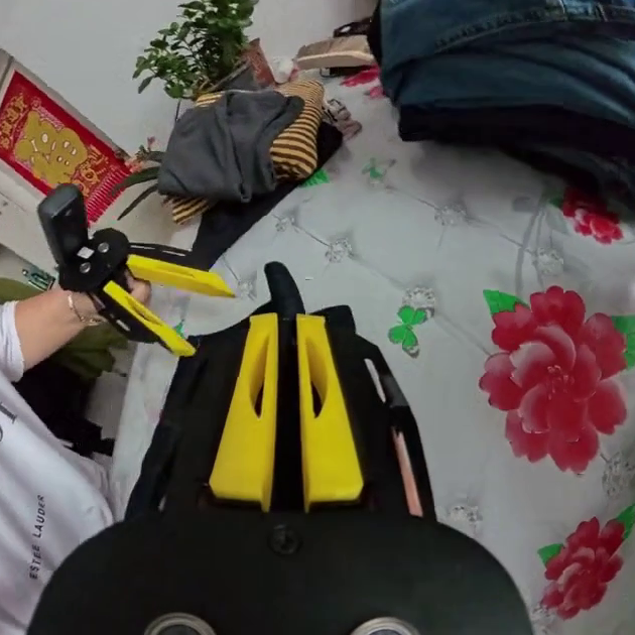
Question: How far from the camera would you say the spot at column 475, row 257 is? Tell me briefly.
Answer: It's about 27 cm away.

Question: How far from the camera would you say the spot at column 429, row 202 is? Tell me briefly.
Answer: It's about 32 cm away.

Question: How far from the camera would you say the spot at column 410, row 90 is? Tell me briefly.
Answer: It's about 25 cm away.

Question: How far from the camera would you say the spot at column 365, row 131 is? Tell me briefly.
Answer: It's about 46 cm away.

